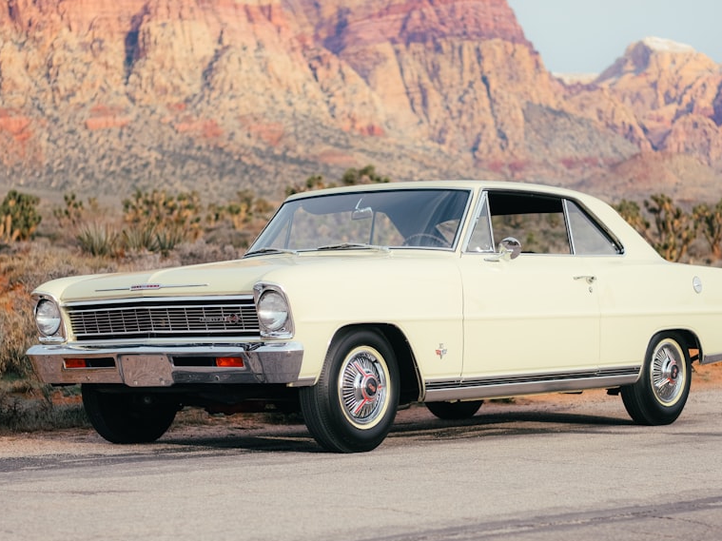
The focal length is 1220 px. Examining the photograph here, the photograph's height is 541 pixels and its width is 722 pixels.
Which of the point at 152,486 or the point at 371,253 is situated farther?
the point at 371,253

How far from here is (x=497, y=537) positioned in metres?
4.98

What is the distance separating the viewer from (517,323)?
27.7 ft

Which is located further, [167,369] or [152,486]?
[167,369]

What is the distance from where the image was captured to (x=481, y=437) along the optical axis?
8919mm

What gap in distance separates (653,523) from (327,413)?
2.55 m

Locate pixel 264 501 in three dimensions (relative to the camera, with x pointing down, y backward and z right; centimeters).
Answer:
(110, -582, -46)

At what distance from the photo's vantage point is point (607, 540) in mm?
4962

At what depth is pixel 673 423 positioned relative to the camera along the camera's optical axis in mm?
9923

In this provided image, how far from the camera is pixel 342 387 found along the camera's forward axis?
7491 mm

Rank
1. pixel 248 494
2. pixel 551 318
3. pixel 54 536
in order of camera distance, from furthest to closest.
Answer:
pixel 551 318
pixel 248 494
pixel 54 536

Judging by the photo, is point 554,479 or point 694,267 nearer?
point 554,479

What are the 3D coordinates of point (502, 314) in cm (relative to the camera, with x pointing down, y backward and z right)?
(30, -835, 97)

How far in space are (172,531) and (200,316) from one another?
2.60 m

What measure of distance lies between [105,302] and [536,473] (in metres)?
3.08

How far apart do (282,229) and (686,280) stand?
3.37 m

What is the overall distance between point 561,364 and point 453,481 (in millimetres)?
2570

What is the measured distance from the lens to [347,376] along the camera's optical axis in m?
7.53

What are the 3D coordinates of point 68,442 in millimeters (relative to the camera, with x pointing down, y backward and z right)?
(1266, -9003, -2155)

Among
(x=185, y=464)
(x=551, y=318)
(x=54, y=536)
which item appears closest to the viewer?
(x=54, y=536)

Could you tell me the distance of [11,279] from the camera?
61.2 ft

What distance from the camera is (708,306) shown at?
10.1 metres

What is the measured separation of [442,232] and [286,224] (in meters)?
1.34
